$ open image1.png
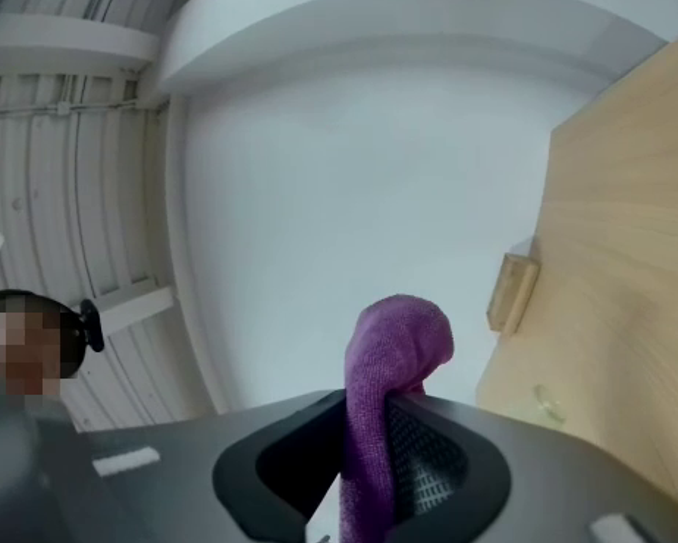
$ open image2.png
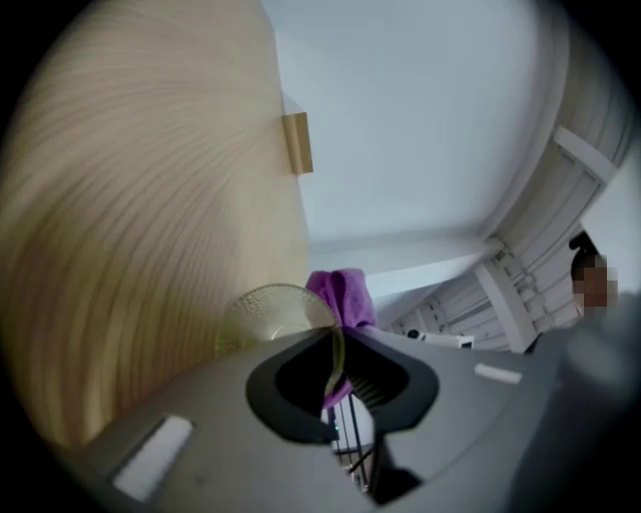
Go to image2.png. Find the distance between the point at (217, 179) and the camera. 10.3 centimeters
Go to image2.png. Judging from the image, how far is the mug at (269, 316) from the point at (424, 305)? 350.0 centimeters
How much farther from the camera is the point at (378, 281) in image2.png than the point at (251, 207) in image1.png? 16.2 centimeters
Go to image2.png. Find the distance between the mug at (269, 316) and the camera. 12.2 centimeters
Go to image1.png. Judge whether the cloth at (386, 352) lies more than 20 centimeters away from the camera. no
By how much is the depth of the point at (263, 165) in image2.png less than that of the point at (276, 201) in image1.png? 70.5 centimeters
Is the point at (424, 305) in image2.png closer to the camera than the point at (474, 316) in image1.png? no
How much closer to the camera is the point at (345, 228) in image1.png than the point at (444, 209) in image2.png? 12.6 centimeters
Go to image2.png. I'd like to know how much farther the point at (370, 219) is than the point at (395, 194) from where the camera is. 14.0 centimeters
